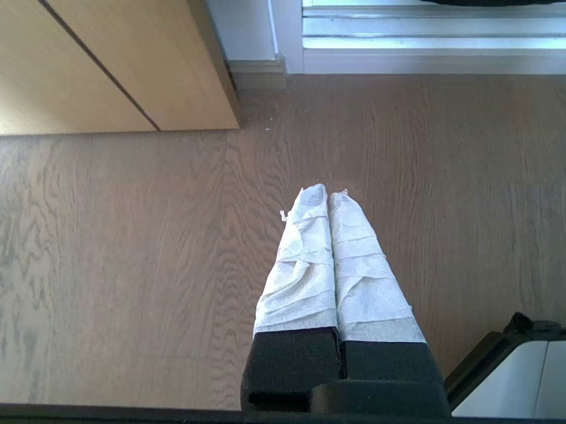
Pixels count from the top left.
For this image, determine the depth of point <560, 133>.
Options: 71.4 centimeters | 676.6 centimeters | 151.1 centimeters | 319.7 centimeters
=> 71.4 centimeters
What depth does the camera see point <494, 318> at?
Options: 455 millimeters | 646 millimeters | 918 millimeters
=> 646 millimeters
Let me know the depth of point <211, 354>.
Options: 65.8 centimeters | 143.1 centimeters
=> 65.8 centimeters
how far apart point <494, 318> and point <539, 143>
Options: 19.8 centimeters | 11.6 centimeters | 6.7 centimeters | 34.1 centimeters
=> 34.1 centimeters
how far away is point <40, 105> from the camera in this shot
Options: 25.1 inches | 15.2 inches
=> 25.1 inches
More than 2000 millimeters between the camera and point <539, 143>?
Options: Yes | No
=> No
